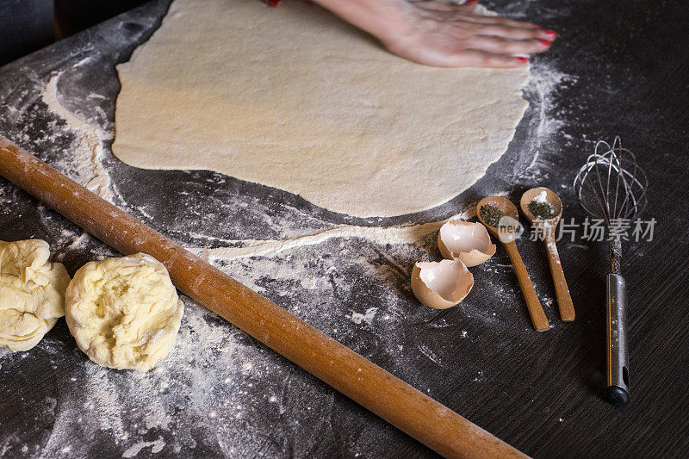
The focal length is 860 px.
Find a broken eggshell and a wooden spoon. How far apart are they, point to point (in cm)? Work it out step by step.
Broken eggshell: at (441, 282), depth ≈ 66.6 cm
Wooden spoon: at (516, 257), depth ≈ 67.8 cm
Gap in the image plane ≈ 6.3 cm
Depth gap = 67.8 − 66.6 = 1.2 cm
Total distance = √(gap in the image plane² + depth gap²) = √(6.3² + 1.2²) = 6.4 cm
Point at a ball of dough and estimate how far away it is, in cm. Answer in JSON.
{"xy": [124, 312], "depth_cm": 59.6}
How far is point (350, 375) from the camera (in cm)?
58.4
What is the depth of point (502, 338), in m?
0.640
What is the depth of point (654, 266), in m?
0.696
